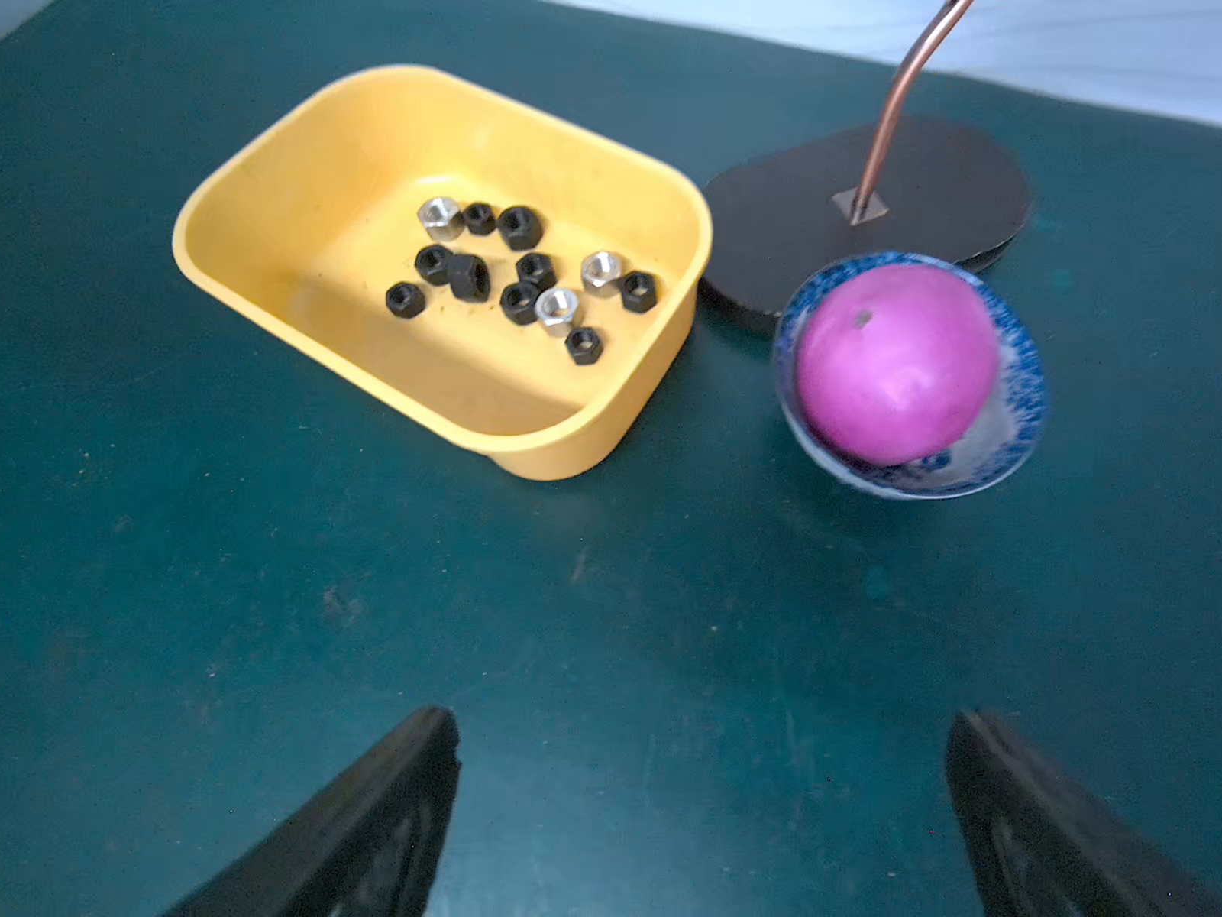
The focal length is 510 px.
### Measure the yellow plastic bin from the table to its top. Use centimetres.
6.8 cm.

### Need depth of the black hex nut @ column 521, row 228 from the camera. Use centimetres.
32.9 cm.

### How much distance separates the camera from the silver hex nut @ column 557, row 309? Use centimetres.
30.6 cm.

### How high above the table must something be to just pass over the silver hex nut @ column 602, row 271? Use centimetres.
1.6 cm.

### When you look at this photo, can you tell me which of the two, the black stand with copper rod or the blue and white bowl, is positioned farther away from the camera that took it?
The black stand with copper rod.

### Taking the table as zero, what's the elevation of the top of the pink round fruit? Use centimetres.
8.6 cm.

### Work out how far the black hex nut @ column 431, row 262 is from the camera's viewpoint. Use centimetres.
31.6 cm.

